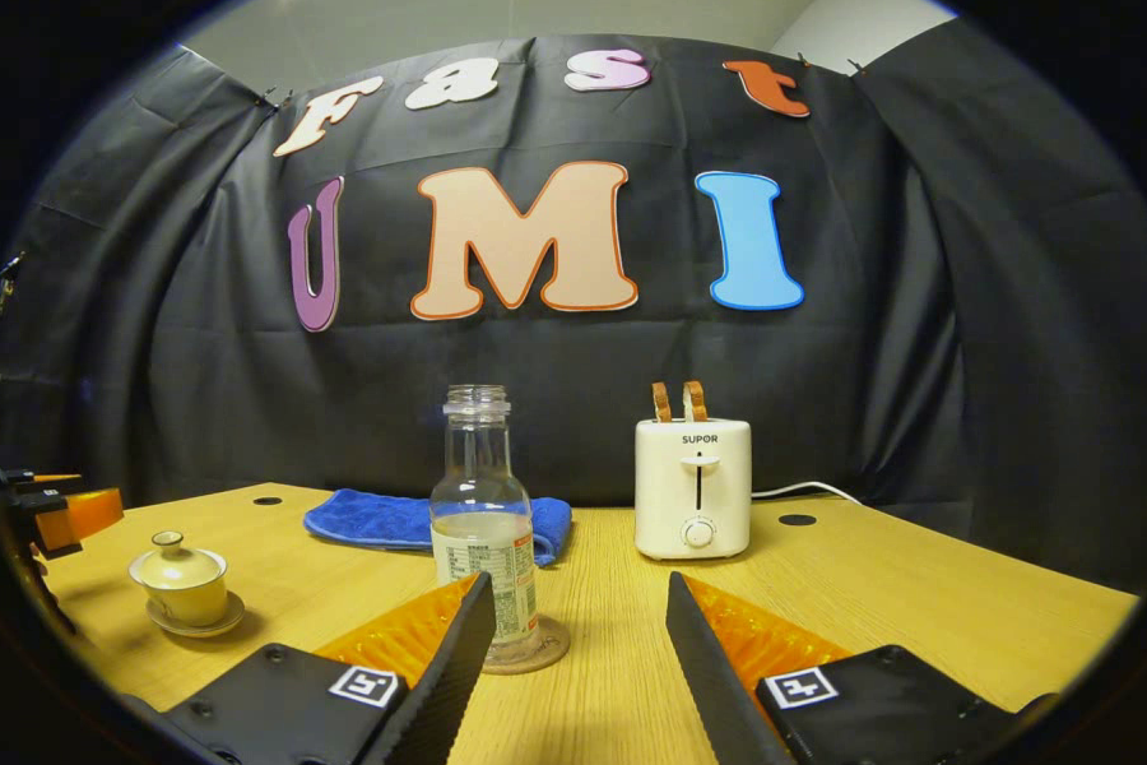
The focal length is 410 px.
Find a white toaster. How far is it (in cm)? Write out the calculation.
Location: (695, 486)
Edge pixels: (636, 488), (750, 488)
Size in pixels = 750 - 636 = 114 px
True size: about 12.3 cm
Depth = focal length * true size / size in pixels = 410 * 12.3 / 114 = 44.2 cm
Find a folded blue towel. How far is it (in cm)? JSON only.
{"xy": [386, 519], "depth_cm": 47.5}
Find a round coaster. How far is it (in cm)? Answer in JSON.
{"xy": [543, 649], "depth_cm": 23.9}
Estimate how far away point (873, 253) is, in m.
0.60
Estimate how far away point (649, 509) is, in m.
0.43
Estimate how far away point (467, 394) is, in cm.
23.5
